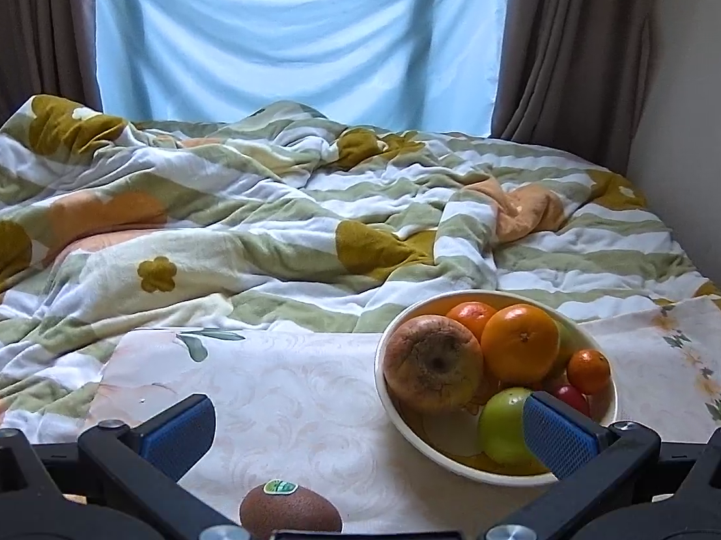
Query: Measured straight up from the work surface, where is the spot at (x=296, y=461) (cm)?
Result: 0.0
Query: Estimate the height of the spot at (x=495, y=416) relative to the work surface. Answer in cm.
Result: 4.5
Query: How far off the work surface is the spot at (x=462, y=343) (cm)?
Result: 6.8
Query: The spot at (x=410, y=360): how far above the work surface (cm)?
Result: 6.2
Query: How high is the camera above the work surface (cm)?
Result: 30.0
